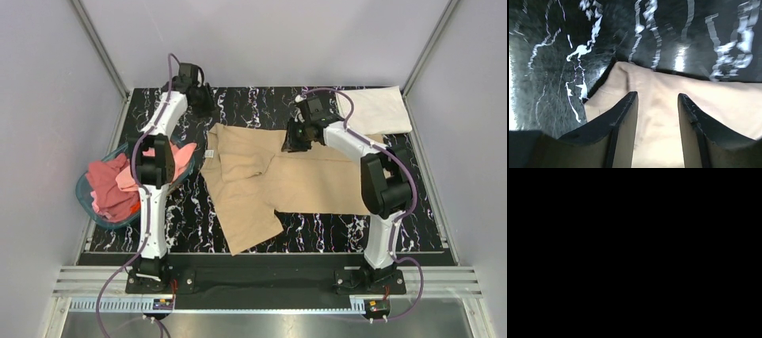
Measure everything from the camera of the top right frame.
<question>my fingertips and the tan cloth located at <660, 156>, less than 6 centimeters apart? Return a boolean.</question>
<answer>false</answer>
